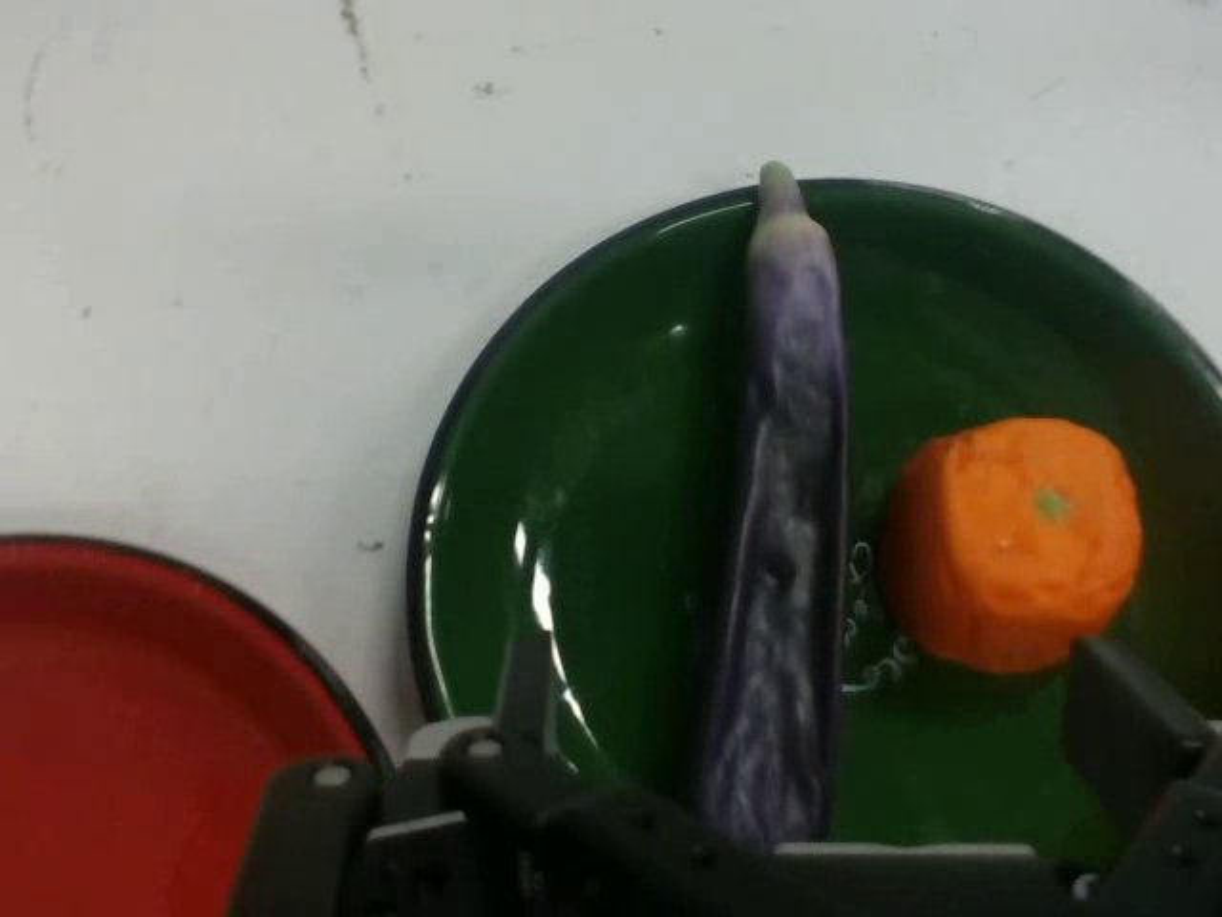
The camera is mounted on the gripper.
what depth is the red plate located at [132, 746] at
In cm, please. -> 31.0 centimeters or so.
what depth is the orange at
In cm, please. -> 25.8 centimeters or so.
what depth is the eggplant at
In cm, please. -> 28.6 centimeters or so.
what depth is the green plate located at [571, 499] at
In cm, please. -> 33.2 centimeters or so.
Could you tell me whether the orange would fit into a gap 9.3 centimeters wide? True or false? -> true
